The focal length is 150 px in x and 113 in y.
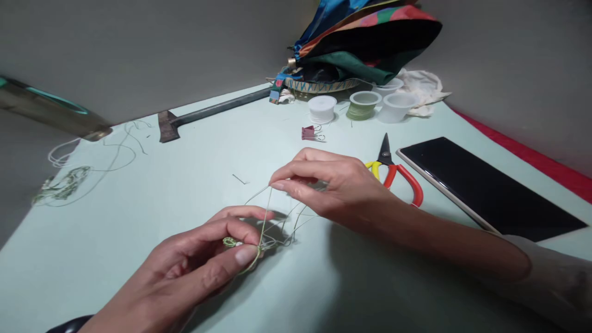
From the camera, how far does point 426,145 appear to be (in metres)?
0.212

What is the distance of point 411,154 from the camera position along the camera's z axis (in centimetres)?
20.7

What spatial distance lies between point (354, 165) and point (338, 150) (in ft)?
0.448

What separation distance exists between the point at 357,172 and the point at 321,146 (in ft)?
0.496

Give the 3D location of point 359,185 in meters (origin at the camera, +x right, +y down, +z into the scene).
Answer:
(0.051, 0.018, 0.105)

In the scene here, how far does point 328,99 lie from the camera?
0.248 meters

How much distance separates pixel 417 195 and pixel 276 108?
323mm

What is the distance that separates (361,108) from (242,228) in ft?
0.944

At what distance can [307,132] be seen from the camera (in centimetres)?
23.9

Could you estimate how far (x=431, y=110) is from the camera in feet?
0.812

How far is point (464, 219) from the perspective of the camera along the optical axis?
6.44 inches

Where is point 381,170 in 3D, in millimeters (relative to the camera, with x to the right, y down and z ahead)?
(131, 8, 206)

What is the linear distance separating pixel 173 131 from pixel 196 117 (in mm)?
64

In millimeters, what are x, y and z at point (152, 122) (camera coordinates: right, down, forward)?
(-346, -146, 371)

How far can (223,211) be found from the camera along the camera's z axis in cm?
14.9

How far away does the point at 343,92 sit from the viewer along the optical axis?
29.7 centimetres

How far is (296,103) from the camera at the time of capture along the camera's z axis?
12.73 inches
